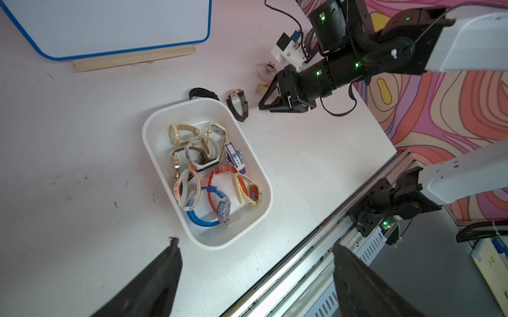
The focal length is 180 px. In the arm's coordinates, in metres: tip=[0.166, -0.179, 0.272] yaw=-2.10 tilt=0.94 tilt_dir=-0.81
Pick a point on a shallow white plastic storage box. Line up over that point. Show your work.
Shallow white plastic storage box: pixel (220, 242)
Going straight down, the gripper lands at: (208, 246)
Gap right in the picture ≈ 0.019 m
Gap up in the picture ≈ 0.004 m
Picture right, in the arm's axes = (cos(yaw), sin(yaw)) = (cos(-2.10), sin(-2.10)) = (-0.505, -0.863)
Picture up, in the arm's axes = (-sin(yaw), cos(yaw)) = (0.863, -0.505)
Move = gap right × picture right + gap up × picture up = 0.019 × (-0.505, -0.863) + 0.004 × (0.863, -0.505) = (-0.006, -0.018) m
New position = tip + move = (0.166, -0.179) + (-0.006, -0.018) = (0.160, -0.197) m
Distance to move = √((-0.006)² + (-0.018)²) = 0.019 m
Lined up before the move (within 0.02 m)? 0.019 < 0.02, so yes
